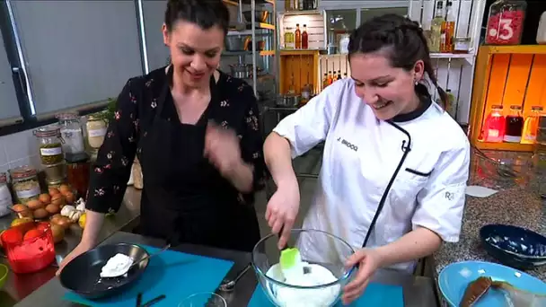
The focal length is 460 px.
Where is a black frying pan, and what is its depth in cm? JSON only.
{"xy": [92, 267], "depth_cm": 122.2}
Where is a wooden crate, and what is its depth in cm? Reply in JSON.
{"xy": [312, 27], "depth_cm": 361.2}
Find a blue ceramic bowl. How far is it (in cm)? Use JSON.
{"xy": [514, 245], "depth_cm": 132.6}
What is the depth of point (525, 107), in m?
2.143
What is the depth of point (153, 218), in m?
1.493
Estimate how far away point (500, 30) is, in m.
1.960
